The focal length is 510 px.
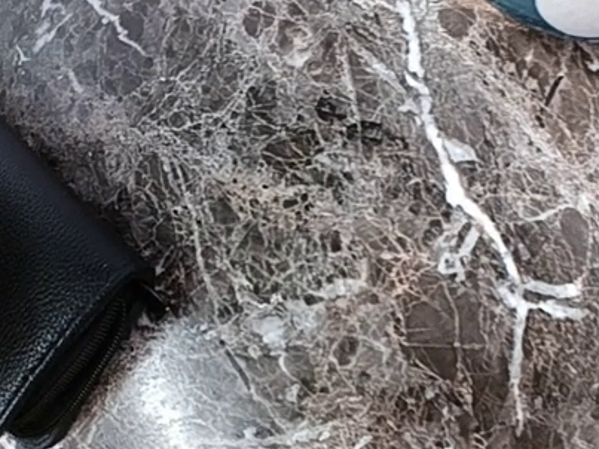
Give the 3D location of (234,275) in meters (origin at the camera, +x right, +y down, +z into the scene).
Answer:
(-0.025, 0.019, 0.189)

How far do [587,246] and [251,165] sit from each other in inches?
5.18

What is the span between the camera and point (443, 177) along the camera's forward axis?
18.3cm

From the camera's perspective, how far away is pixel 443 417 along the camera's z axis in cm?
16.4

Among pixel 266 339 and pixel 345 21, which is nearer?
pixel 266 339

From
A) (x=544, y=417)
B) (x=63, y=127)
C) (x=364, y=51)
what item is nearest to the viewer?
(x=544, y=417)

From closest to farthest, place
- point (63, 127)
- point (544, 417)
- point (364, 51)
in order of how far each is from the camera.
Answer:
point (544, 417)
point (364, 51)
point (63, 127)

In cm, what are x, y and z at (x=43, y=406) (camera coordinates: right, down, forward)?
(-10.1, 6.9, 17.3)

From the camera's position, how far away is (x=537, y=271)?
169 millimetres

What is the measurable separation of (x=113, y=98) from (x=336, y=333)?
143 mm

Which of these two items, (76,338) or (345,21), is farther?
(345,21)

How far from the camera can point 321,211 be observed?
0.188 metres

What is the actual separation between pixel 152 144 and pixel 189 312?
0.073 m

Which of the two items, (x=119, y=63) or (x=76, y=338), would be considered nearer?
(x=76, y=338)

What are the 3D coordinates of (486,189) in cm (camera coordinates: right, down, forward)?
(6.9, -1.4, 17.9)

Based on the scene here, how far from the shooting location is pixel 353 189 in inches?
7.40

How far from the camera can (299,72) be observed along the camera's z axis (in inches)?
7.99

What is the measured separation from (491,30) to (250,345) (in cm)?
15.9

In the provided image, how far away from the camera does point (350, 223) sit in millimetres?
185

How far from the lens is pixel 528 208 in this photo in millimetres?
174

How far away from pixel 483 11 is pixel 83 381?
8.75 inches

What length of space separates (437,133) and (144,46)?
0.137m

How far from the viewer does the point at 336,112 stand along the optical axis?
196 mm
